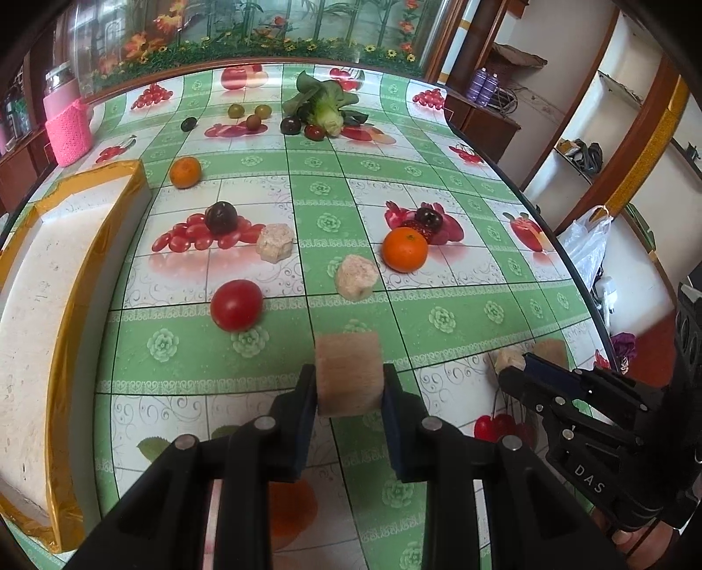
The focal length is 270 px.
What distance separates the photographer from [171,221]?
18.6 centimetres

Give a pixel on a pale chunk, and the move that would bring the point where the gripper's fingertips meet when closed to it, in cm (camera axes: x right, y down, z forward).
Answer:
(356, 277), offset (0.7, -5.1, 4.5)

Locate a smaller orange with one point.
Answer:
[185, 172]

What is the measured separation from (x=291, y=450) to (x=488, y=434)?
14.5 centimetres

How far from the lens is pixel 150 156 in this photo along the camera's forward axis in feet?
0.760

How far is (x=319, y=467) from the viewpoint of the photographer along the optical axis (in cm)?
12.3

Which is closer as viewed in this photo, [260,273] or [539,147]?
[260,273]

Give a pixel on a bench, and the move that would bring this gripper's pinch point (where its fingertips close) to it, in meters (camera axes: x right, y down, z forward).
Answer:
[439,325], offset (0.068, -0.018, 0.057)

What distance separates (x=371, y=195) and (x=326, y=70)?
1.172 ft

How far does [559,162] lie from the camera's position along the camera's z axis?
848mm

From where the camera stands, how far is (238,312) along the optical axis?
0.452 feet

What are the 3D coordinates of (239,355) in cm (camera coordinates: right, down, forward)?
(-6.2, 3.1, 14.6)

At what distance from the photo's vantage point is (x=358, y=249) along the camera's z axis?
0.688ft

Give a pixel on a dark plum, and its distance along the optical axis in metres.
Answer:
(222, 218), 0.174 metres

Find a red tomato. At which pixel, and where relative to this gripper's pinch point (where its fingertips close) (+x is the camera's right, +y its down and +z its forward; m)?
[236, 306], offset (-0.059, -0.032, 0.006)

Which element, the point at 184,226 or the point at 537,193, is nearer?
the point at 184,226

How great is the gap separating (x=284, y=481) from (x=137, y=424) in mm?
111

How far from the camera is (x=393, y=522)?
0.366 ft

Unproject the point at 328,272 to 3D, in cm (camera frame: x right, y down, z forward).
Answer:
(-1.3, -2.1, 19.1)

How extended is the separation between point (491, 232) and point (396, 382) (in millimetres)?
251

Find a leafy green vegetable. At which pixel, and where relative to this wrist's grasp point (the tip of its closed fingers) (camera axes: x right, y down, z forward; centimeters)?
(323, 105), offset (-3.1, -29.7, 16.0)

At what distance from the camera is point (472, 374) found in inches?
6.74

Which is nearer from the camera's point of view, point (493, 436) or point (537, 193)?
point (493, 436)
